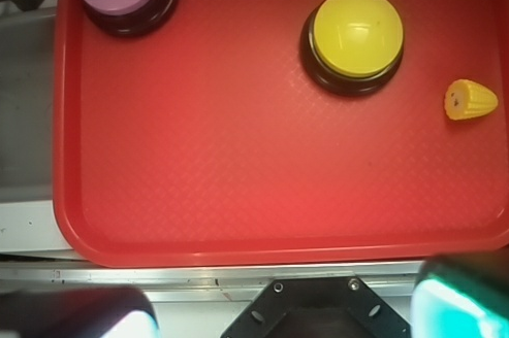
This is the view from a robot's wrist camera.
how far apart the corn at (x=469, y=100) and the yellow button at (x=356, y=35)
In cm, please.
10.6 centimetres
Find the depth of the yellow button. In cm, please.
25.4 centimetres
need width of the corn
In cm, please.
4.4 centimetres
